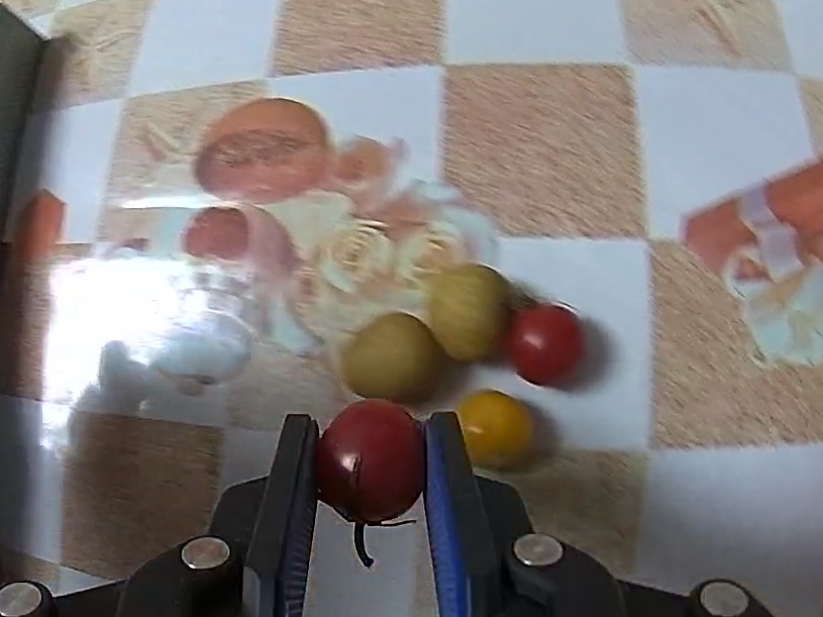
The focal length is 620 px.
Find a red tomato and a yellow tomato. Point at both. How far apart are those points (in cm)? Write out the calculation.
Red tomato: pixel (544, 342), depth ~ 15.9 cm
Yellow tomato: pixel (496, 428), depth ~ 15.9 cm
Gap across the image ~ 2.6 cm
Depth gap = 15.9 - 15.9 = 0.0 cm
Total distance = sqrt(gap across the image**2 + depth gap**2) = sqrt(2.6**2 + 0.0**2) = 2.6 cm
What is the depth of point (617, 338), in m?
0.173
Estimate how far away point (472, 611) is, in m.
0.067
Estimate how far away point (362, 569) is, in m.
0.173
